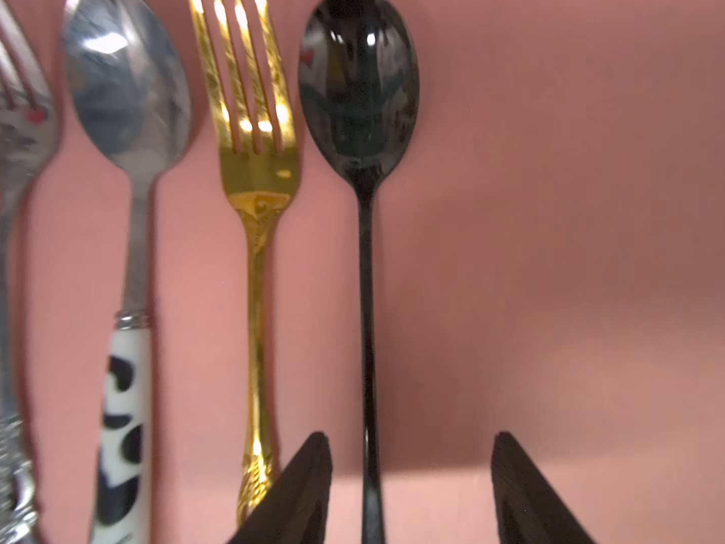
If the image is turned a quarter turn clockwise, does the glossy black metal spoon at (359, 67) end up lower or higher than the silver fork at (10, 99)? Lower
To shift a digital zoom from framing the glossy black metal spoon at (359, 67) to framing the silver fork at (10, 99), which horizontal direction must the view pan in the image, right or left? Left
